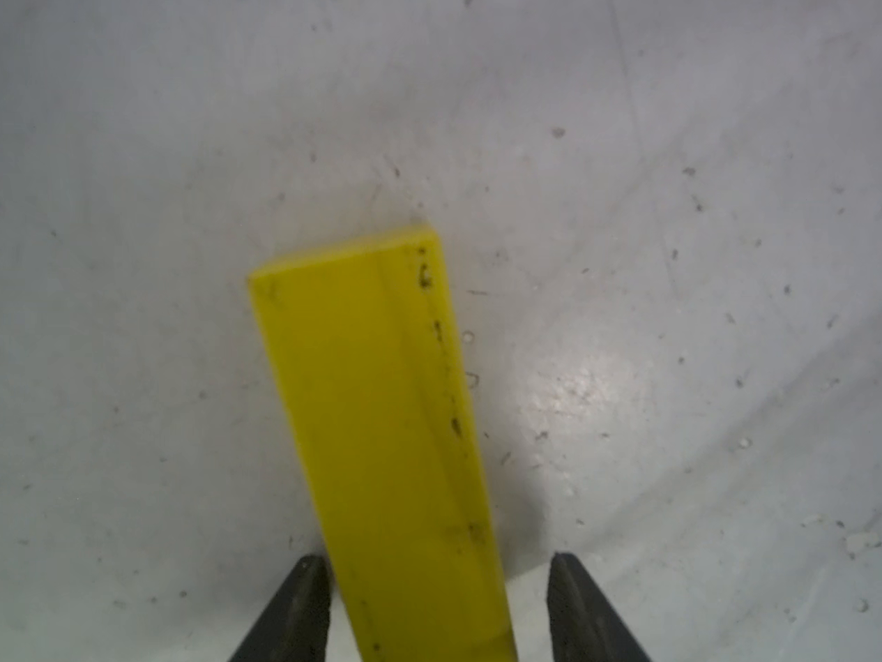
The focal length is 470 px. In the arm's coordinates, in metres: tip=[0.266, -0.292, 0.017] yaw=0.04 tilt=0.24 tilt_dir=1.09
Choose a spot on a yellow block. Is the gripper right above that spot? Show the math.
Yellow block: pixel (388, 469)
Where the gripper would land: (428, 575)
Gap right in the picture ≈ -0.008 m
Gap up in the picture ≈ 0.030 m
Picture right, in the arm's axes = (cos(yaw), sin(yaw)) = (cos(0.04), sin(0.04)) = (0.999, 0.040)
Picture up, in the arm's axes = (-sin(yaw), cos(yaw)) = (-0.040, 0.999)
Move = gap right × picture right + gap up × picture up = -0.008 × (0.999, 0.040) + 0.030 × (-0.040, 0.999) = (-0.009, 0.030) m
Goal = tip + move = (0.266, -0.292) + (-0.009, 0.030) = (0.257, -0.262) m
Distance to move = √((-0.009)² + 0.030²) = 0.031 m
Lined up (within 0.02 m)? 0.031 ≥ 0.02, so no
